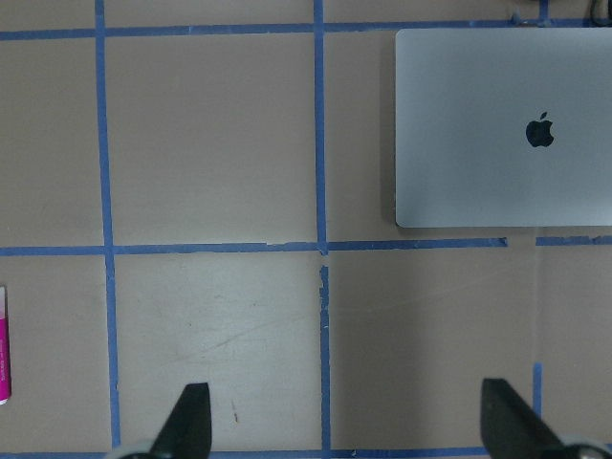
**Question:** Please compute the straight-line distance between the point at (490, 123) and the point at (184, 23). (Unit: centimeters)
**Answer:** roughly 35.1cm

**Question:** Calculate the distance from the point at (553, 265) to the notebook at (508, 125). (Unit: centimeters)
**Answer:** roughly 16.4cm

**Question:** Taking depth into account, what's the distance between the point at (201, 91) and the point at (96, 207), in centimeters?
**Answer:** roughly 17.6cm

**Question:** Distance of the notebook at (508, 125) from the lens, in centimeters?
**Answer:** roughly 47.9cm

